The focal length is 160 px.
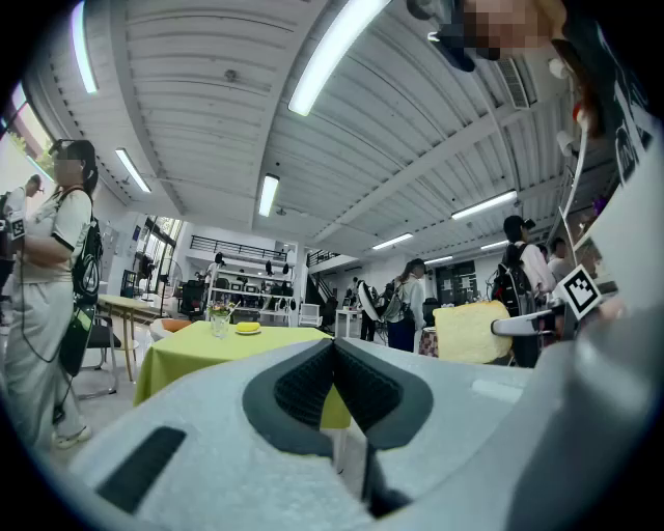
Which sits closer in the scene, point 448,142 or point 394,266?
point 448,142

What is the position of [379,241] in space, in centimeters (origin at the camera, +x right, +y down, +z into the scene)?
(145.5, -68.1, 477.1)

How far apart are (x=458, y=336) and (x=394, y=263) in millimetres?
5622

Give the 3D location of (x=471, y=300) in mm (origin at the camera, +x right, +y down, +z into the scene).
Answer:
(4195, 1136, 3764)

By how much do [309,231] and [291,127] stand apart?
3024 millimetres

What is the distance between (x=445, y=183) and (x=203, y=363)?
3.41 metres

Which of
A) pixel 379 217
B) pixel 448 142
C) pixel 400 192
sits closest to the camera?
pixel 448 142

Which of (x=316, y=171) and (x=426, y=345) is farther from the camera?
(x=316, y=171)

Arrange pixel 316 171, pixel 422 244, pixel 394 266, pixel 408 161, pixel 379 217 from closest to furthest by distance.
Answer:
pixel 408 161, pixel 316 171, pixel 379 217, pixel 422 244, pixel 394 266

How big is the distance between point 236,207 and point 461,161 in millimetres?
4441

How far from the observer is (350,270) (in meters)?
6.42

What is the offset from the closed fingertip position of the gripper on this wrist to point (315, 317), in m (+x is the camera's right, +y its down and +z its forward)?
(-0.405, 1.253, 3.466)

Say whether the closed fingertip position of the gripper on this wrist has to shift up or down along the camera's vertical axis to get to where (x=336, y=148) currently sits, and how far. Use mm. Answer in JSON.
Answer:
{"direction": "up", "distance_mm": 1594}

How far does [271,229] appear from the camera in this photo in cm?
429.0

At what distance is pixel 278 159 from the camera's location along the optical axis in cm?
201.1

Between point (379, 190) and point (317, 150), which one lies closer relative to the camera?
point (317, 150)

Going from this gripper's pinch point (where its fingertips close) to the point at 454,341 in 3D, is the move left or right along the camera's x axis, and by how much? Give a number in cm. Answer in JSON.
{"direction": "right", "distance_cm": 21.1}

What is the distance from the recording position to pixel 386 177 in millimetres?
2293

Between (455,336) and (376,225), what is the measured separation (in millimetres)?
3895

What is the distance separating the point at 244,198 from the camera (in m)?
2.89

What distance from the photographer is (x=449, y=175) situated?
78.82 inches

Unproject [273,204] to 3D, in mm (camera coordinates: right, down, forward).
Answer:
(-1285, -1259, 3165)

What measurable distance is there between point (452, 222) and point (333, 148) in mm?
3395

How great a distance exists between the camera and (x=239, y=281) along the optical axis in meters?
3.40

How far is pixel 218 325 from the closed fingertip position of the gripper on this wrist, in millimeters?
762

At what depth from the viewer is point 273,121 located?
1420 mm

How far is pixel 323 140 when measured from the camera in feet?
5.65
